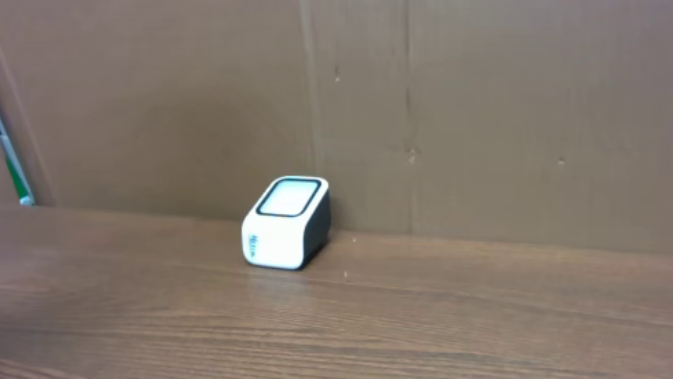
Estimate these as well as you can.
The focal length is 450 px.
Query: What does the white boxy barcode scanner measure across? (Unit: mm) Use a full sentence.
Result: The physical width of the white boxy barcode scanner comes out to 115 mm.
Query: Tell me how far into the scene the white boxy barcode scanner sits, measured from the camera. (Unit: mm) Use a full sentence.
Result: The white boxy barcode scanner is at a depth of 557 mm.
